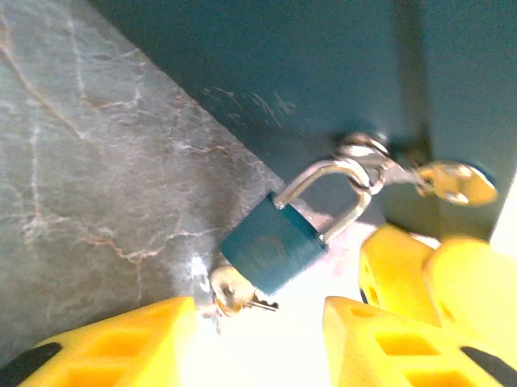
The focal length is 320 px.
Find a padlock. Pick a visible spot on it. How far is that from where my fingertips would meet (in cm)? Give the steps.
Where the fingertips would meet: at (258, 311), depth ≈ 9.4 cm
Padlock: at (275, 242), depth ≈ 8.9 cm
Forward = object depth − fingertip depth = 8.9 − 9.4 = -0.5 cm
Right of the fingertips ≈ 0.5 cm
Down from the fingertips ≈ -2.1 cm
Total distance = √(forward² + right² + down²) = √((-0.5)² + 0.5² + (-2.1)²) = 2.2 cm
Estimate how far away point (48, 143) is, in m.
0.06
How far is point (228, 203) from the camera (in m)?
0.11
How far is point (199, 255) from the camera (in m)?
0.10
